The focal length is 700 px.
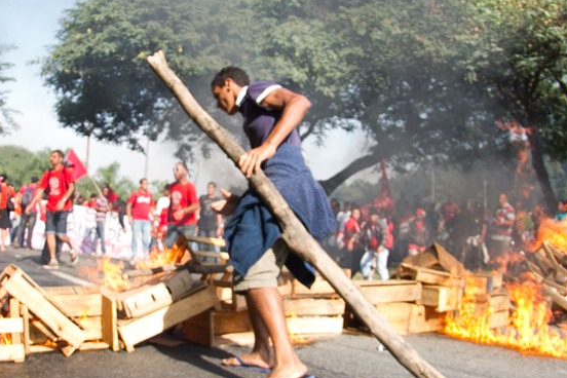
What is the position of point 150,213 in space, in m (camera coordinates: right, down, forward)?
(-3.00, 0.55, 15.62)

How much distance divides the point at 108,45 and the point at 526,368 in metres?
15.3

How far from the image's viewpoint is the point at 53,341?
176 inches

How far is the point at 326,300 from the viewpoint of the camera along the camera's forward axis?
17.4 feet

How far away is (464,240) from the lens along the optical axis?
54.1 feet

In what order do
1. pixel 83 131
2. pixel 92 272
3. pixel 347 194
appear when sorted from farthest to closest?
pixel 347 194 → pixel 83 131 → pixel 92 272

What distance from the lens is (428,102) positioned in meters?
20.2

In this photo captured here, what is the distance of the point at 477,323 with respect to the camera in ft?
20.8

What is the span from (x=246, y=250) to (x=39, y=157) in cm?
5897

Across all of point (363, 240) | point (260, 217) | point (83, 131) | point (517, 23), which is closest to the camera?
point (260, 217)

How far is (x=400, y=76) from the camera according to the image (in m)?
19.5

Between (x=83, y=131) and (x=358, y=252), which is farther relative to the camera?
(x=83, y=131)

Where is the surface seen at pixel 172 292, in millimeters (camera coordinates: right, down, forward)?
(-753, 697, 4661)

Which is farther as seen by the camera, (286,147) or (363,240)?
(363,240)

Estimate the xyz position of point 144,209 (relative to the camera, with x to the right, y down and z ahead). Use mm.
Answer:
(-3109, 448, 15447)

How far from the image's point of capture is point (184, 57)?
18094 mm

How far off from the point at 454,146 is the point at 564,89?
338 cm

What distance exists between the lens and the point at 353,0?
19.7 m

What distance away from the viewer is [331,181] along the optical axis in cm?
2359

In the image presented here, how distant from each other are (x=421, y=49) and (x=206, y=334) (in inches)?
580

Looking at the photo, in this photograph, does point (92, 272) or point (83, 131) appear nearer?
point (92, 272)

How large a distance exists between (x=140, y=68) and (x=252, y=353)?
1571 centimetres

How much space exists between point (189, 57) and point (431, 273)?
13.3m
